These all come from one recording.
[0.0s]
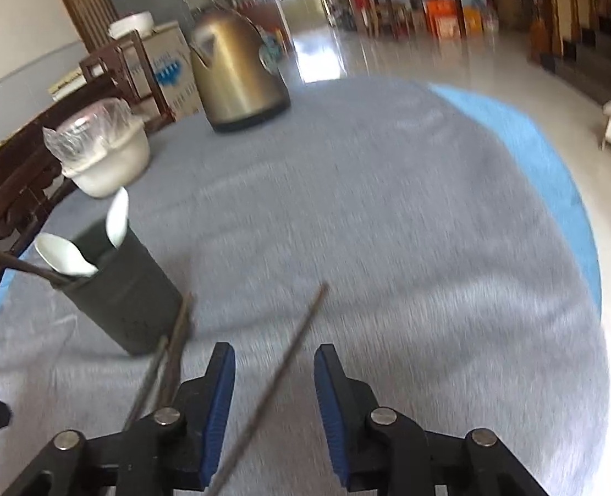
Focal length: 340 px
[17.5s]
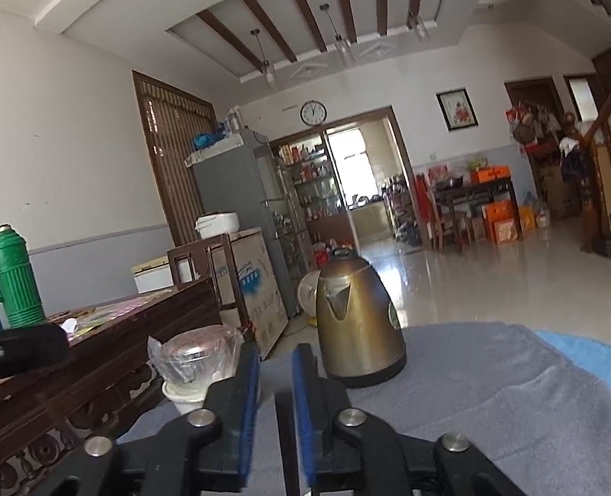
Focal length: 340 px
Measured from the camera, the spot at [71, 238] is 160 cm away.
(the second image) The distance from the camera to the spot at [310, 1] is 258 cm.
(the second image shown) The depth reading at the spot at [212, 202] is 313 cm.
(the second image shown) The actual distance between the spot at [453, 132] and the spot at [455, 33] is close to 143 cm.
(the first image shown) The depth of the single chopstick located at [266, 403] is 21 cm.
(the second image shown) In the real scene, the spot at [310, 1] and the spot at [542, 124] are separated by 367 cm, point to point.
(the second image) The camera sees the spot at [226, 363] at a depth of 52 cm.
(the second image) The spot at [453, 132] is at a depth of 420 cm.
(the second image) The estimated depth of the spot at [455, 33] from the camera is 356 cm.
